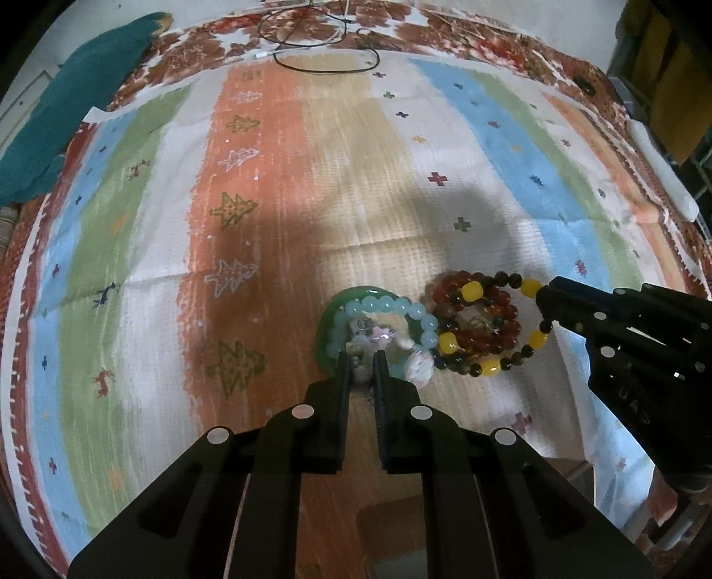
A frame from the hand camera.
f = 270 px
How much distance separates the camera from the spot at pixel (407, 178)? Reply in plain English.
The spot at pixel (407, 178) sits about 9.3 inches away.
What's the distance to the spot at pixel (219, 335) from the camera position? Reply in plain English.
It's roughly 6.5 inches from the lens.
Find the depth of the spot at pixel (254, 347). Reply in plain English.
Roughly 6.6 inches from the viewpoint.
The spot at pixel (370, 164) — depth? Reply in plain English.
It's 9.4 inches away.
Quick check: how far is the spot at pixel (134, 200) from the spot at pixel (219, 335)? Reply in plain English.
The distance is about 7.7 inches.
